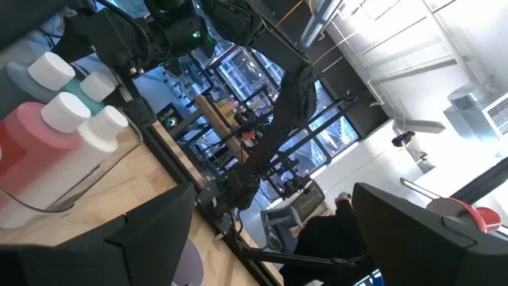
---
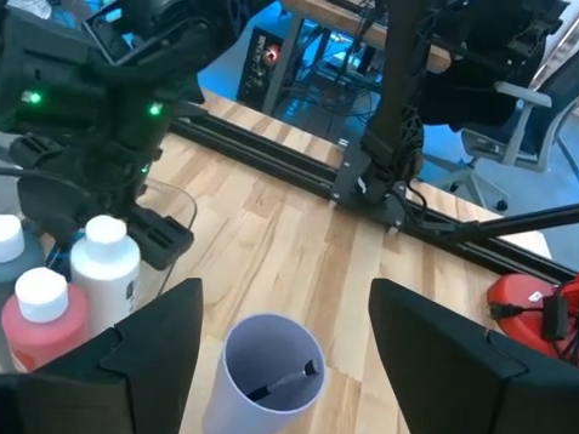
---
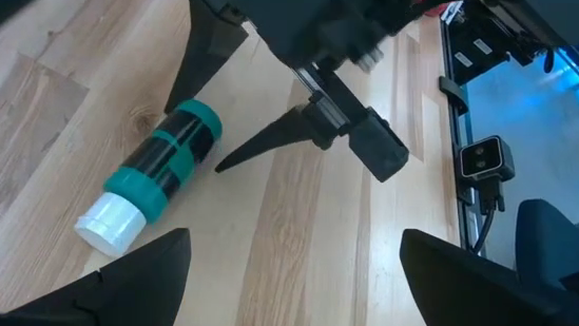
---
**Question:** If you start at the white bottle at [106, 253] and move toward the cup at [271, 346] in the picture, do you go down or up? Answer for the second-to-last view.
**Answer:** down

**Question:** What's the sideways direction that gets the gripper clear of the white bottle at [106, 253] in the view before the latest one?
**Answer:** right

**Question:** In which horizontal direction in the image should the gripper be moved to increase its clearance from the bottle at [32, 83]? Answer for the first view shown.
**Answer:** right

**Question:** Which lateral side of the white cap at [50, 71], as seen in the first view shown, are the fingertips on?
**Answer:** right

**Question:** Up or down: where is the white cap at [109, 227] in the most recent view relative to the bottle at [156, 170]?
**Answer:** down

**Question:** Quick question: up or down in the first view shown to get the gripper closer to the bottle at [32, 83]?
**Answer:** up

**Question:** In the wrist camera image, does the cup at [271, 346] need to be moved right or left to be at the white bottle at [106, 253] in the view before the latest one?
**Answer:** left

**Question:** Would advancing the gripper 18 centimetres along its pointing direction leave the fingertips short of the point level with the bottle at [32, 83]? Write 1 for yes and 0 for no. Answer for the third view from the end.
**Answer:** 0

